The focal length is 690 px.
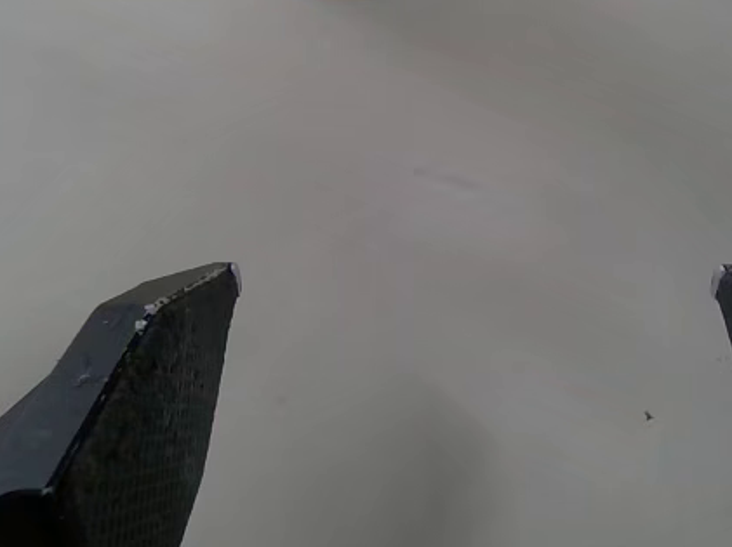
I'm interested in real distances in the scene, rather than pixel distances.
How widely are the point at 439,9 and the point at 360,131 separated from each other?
5.2cm

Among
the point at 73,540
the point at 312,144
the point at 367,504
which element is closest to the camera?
the point at 73,540

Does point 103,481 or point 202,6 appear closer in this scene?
point 103,481

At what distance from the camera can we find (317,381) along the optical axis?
122 millimetres

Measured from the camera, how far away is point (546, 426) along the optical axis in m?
0.131

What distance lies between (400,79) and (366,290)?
0.060 metres

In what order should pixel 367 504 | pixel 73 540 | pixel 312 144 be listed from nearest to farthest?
pixel 73 540
pixel 367 504
pixel 312 144

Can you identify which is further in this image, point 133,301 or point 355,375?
point 355,375

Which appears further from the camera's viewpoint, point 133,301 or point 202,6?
point 202,6

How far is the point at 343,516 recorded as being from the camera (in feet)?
0.365

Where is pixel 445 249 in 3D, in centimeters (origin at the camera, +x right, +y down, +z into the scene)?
(1.7, -0.5, 14.5)

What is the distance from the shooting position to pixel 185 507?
0.265 ft

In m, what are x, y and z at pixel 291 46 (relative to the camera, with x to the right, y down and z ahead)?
(-0.018, -0.054, 0.162)

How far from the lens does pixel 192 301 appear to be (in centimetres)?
8.4

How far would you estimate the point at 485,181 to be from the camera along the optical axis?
15.7 cm

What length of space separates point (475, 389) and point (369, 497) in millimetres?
30

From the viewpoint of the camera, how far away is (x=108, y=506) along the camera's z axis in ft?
0.212

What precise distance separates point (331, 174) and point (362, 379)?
46mm

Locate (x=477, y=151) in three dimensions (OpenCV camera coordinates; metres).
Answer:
(0.027, -0.029, 0.161)

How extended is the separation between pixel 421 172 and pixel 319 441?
66 millimetres

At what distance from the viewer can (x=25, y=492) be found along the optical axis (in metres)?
0.057

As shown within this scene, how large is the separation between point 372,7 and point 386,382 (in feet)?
0.335

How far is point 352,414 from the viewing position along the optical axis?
0.398 ft
